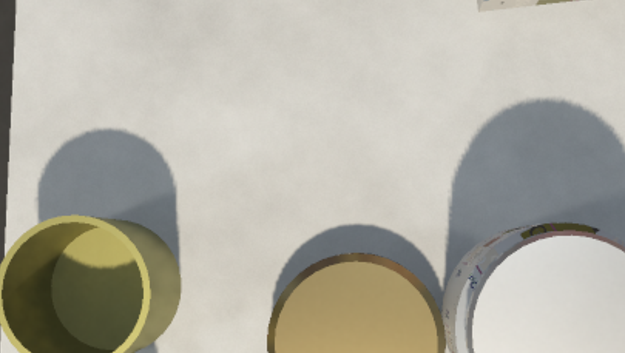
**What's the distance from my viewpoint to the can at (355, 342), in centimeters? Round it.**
64 centimeters

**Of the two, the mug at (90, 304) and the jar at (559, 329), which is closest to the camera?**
The jar

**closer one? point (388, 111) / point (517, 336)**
Point (517, 336)

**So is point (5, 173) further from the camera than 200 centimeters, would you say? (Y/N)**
N

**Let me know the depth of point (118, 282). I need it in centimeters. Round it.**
68 centimeters

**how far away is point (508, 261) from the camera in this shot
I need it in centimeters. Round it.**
54 centimeters

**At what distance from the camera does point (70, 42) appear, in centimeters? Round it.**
69 centimeters

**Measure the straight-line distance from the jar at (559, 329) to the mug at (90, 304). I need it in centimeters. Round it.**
25 centimeters

